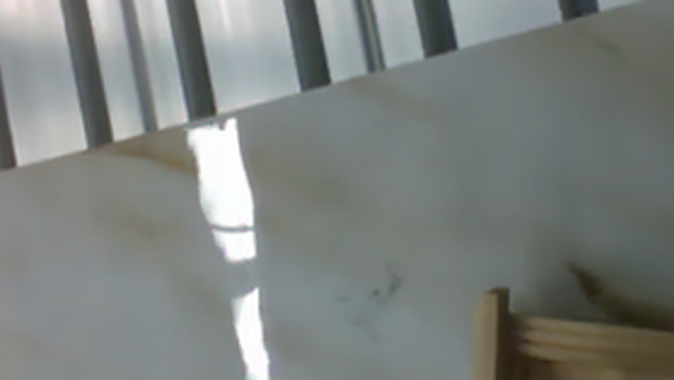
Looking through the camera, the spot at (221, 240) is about 0.327 meters away.
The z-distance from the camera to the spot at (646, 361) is 0.258 meters.
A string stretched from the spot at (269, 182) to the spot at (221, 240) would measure 0.024 meters.
